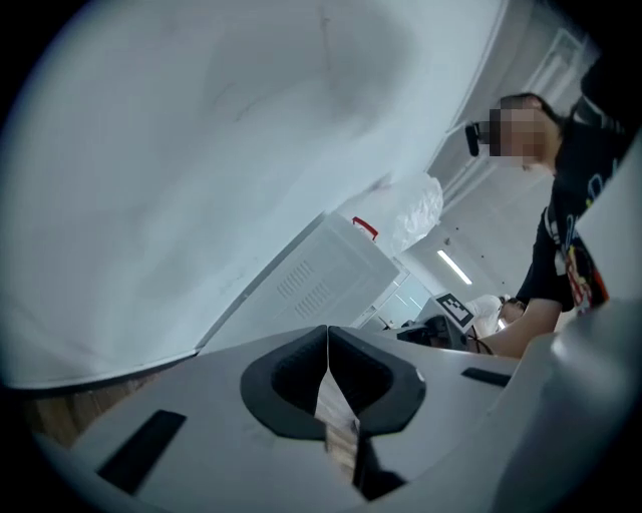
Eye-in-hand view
Tell me the distance between the camera and point <371, 275>. Answer in a sentence.
=> In camera coordinates, point <371, 275> has a depth of 0.395 m.
Let me know whether point <207, 266> is farther from the camera than 0.44 m.
=> No
Tell me the distance between the camera and point <215, 229>. Answer in a sentence.
=> The range from the camera to point <215, 229> is 0.209 m.
